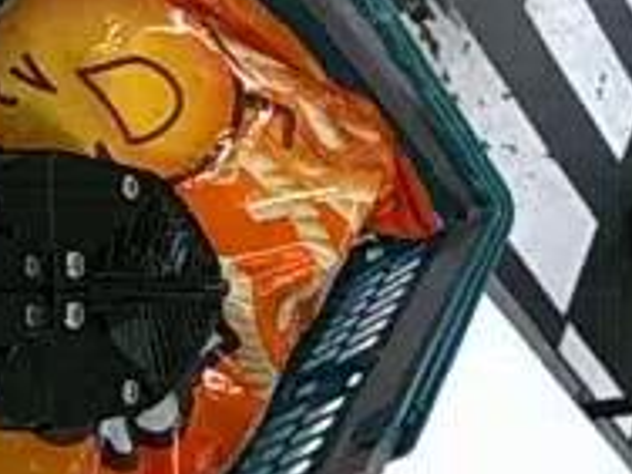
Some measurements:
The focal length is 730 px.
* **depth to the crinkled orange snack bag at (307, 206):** 31.5 cm
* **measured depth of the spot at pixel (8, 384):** 18.2 cm
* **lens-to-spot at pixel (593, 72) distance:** 238.2 cm
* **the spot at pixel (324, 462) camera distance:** 28.8 cm
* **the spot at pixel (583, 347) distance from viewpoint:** 195.6 cm
